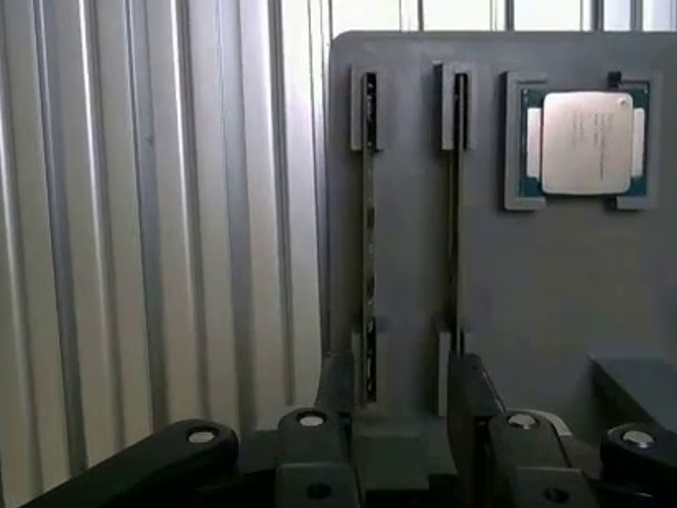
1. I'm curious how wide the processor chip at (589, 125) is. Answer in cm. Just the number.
3.9
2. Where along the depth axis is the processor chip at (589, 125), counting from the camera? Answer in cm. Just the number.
26.4
